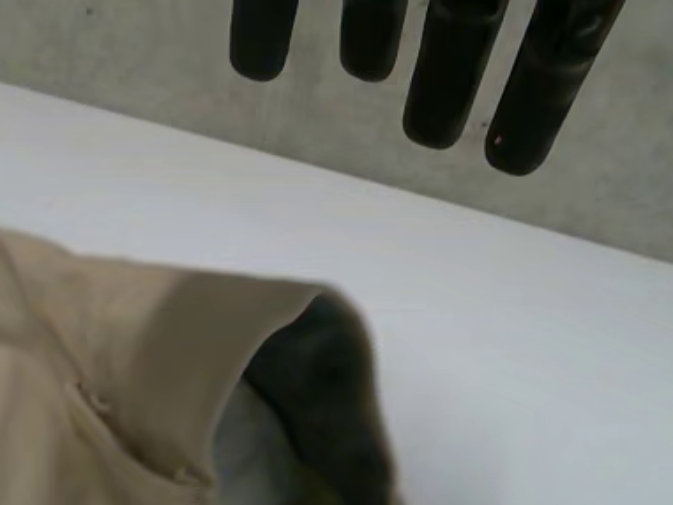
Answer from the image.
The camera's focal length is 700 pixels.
(1) Estimate the distance between the camera and pixel (82,50).
Solution: 0.735 m
(2) How far off is pixel (288,265) from whoever took this picture?
Solution: 0.517 m
(3) how far is it pixel (385,191) to pixel (479,355)
Solution: 0.281 m
